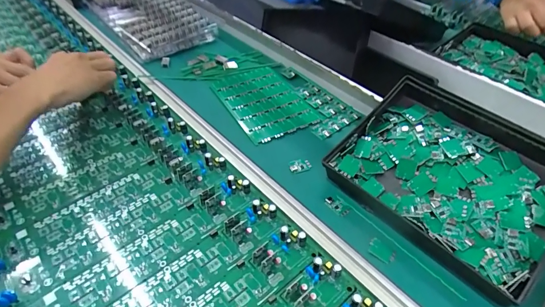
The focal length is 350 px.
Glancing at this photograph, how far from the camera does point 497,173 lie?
14.98 inches

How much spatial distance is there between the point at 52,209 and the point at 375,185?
0.382 m

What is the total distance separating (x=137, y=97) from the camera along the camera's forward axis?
56.5 centimetres

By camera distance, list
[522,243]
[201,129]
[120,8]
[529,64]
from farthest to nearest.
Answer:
[120,8] → [529,64] → [201,129] → [522,243]

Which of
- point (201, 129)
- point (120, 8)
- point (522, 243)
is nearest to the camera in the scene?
point (522, 243)

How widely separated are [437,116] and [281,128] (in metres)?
0.203

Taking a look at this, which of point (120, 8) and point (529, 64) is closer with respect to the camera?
point (529, 64)

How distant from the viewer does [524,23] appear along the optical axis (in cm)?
61.4

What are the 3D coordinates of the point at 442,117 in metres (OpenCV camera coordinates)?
(0.211, -0.045, 0.429)

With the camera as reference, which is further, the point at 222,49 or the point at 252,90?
the point at 222,49

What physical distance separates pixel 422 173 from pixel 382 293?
0.472ft

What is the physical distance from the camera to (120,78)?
596 millimetres

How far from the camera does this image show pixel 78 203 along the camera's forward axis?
0.416 m

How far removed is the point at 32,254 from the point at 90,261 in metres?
0.063

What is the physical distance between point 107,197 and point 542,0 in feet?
2.540

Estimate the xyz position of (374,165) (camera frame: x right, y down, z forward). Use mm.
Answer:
(123, 15, 417)

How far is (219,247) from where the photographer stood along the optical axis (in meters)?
0.377

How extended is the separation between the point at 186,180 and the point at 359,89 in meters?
0.276

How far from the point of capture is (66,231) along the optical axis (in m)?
0.389

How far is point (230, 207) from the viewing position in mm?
417

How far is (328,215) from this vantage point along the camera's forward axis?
39.2cm

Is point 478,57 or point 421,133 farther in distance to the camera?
point 478,57

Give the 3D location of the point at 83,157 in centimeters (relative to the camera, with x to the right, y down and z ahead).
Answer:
(-25.7, 0.6, 46.9)
